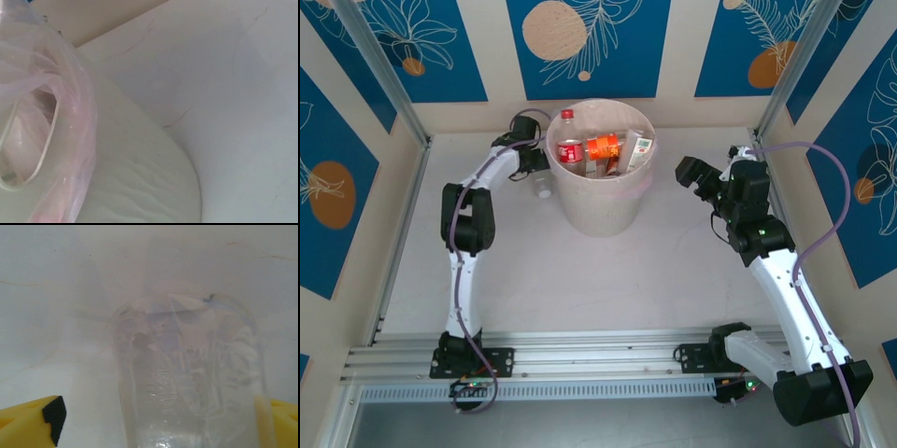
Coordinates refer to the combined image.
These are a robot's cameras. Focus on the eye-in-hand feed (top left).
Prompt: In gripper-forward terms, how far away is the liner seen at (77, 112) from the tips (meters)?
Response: 0.119 meters from the fingertips.

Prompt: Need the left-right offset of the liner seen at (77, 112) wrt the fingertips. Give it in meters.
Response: 0.042 meters left to line up with the liner seen at (77, 112).

